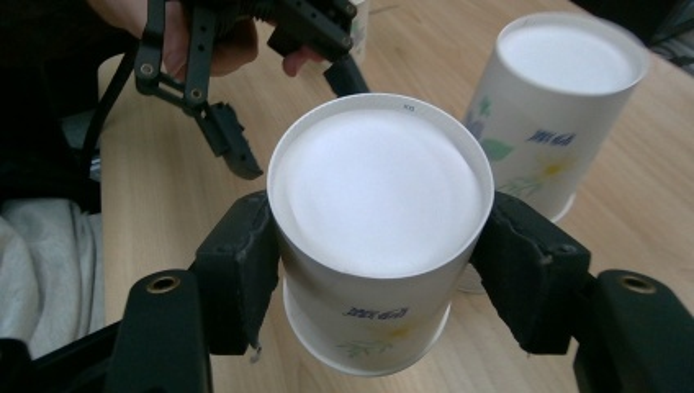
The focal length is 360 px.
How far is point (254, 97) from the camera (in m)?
0.40
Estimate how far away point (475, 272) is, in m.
0.24
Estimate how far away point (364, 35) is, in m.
0.38
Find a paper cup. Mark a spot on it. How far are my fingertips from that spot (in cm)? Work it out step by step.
Where the fingertips would meet: pixel (374, 217), depth ≈ 11.2 cm
Paper cup: pixel (567, 66), depth ≈ 13.3 cm
Ahead = object depth − fingertip depth = 13.3 − 11.2 = 2.1 cm
Right of the fingertips ≈ 7.4 cm
Down from the fingertips ≈ -5.5 cm
Straight-line distance = √(ahead² + right² + down²) = √(2.1² + 7.4² + (-5.5)²) = 9.5 cm
